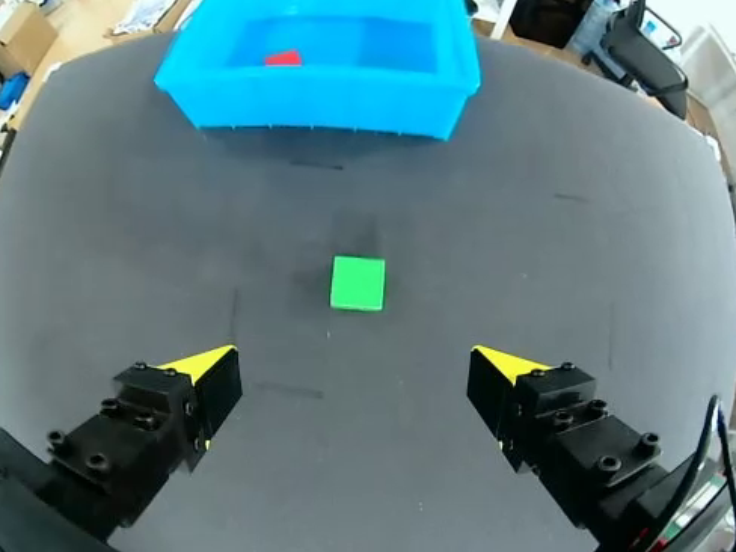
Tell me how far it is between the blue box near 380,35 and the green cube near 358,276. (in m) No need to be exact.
0.23 m
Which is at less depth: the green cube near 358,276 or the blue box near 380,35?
the green cube
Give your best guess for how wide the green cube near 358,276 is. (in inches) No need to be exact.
1 in
